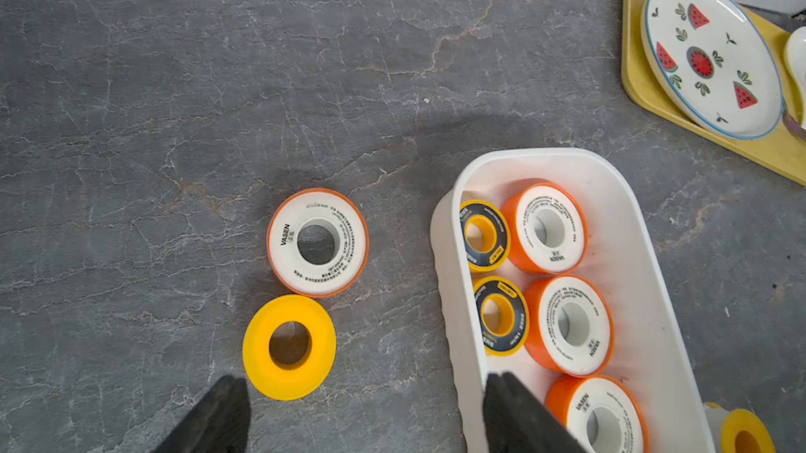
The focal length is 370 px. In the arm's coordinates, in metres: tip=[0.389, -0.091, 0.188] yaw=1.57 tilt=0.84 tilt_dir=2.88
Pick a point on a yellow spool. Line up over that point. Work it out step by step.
Yellow spool: at (285, 381)
Going straight down, the gripper lands at: (293, 344)
Gap right in the picture ≈ -0.006 m
Gap up in the picture ≈ -0.019 m
Picture right, in the arm's axes = (cos(yaw), sin(yaw)) = (cos(1.57), sin(1.57)) = (0.001, 1.000)
Picture up, in the arm's axes = (-sin(yaw), cos(yaw)) = (-1.000, 0.001)
Move = gap right × picture right + gap up × picture up = -0.006 × (0.001, 1.000) + (-0.019) × (-1.000, 0.001) = (0.019, -0.006) m
Target = tip + move = (0.389, -0.091) + (0.019, -0.006) = (0.408, -0.097) m
Distance to move = √(0.019² + (-0.006)²) = 0.01992 m
Already lined up (within 0.02 m)? 0.01992 < 0.02, so yes
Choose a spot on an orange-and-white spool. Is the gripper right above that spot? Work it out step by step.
Orange-and-white spool: at (541, 212)
Going straight down, the gripper lands at: (293, 344)
Gap right in the picture ≈ 0.200 m
Gap up in the picture ≈ 0.093 m
Picture right, in the arm's axes = (cos(yaw), sin(yaw)) = (cos(1.57), sin(1.57)) = (0.001, 1.000)
Picture up, in the arm's axes = (-sin(yaw), cos(yaw)) = (-1.000, 0.001)
Move = gap right × picture right + gap up × picture up = 0.200 × (0.001, 1.000) + 0.093 × (-1.000, 0.001) = (-0.093, 0.200) m
Target = tip + move = (0.389, -0.091) + (-0.093, 0.200) = (0.296, 0.109) m
Distance to move = √((-0.093)² + 0.200²) = 0.221 m
Lined up (within 0.02 m)? 0.221 ≥ 0.02, so no
